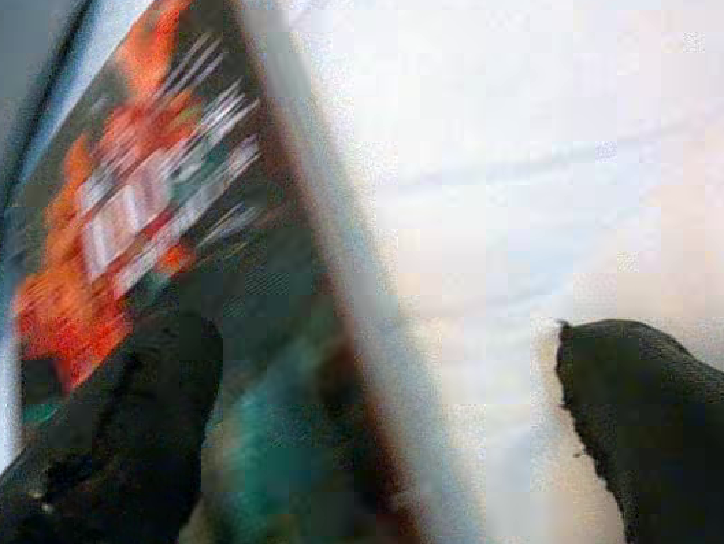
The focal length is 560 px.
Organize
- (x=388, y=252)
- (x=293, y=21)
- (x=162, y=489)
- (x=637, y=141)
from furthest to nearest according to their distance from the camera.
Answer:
(x=293, y=21)
(x=388, y=252)
(x=637, y=141)
(x=162, y=489)

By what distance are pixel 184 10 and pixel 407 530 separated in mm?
163

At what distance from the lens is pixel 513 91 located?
125mm

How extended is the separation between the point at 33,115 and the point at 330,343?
0.244 m

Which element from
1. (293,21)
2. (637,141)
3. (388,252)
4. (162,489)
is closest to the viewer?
(162,489)

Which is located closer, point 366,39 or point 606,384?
point 606,384

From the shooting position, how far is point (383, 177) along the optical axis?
0.143 m

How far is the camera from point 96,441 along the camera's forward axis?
62 mm

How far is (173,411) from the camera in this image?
0.246 feet

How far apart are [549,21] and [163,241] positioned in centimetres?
11.6

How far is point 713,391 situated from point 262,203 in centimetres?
10.4

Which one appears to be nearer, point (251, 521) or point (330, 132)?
point (251, 521)

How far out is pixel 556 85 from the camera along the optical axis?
0.119m

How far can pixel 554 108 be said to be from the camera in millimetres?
119

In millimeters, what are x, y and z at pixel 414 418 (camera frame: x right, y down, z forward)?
(11, 33, 122)

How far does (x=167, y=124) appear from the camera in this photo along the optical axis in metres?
0.169

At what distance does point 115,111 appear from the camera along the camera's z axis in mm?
190

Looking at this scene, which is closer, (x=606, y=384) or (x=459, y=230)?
(x=606, y=384)

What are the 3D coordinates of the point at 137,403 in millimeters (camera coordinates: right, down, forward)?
(-29, 17, 69)

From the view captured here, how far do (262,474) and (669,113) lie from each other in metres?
0.114

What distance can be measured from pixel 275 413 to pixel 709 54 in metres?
0.113

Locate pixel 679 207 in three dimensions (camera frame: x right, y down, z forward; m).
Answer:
(0.059, -0.012, 0.103)

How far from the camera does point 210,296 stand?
146 mm
